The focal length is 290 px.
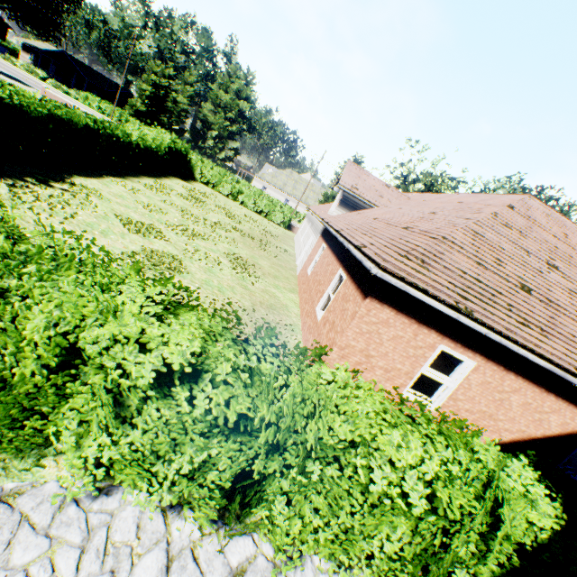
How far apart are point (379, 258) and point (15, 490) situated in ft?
21.1

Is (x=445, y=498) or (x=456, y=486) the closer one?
(x=445, y=498)

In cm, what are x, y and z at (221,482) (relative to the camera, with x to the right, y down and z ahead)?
(-74, 215, 320)

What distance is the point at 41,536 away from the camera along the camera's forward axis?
2721 millimetres

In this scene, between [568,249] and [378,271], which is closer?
[378,271]

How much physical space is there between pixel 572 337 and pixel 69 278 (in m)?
10.2

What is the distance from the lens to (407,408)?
4.09 m

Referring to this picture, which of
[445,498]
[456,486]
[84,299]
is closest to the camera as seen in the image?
[84,299]

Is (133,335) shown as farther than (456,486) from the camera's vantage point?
No

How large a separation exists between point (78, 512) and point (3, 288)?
2404mm

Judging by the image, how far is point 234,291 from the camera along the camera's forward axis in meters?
10.1

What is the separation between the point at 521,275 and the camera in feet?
25.0

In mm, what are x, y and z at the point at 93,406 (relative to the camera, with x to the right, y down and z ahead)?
(-1916, 1155, 2832)

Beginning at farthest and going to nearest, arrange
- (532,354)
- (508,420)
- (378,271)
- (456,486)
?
(508,420)
(532,354)
(378,271)
(456,486)

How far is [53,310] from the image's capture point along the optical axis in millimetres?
2428

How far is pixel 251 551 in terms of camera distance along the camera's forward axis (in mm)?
3467

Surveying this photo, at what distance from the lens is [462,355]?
21.9ft

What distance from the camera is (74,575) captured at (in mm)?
2611

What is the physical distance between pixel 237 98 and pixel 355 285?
83.0m

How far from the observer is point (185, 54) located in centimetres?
7344

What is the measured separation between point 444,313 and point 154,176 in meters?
22.7

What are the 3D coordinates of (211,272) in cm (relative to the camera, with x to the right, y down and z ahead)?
(-283, -58, 1061)

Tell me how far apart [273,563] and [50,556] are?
7.63ft
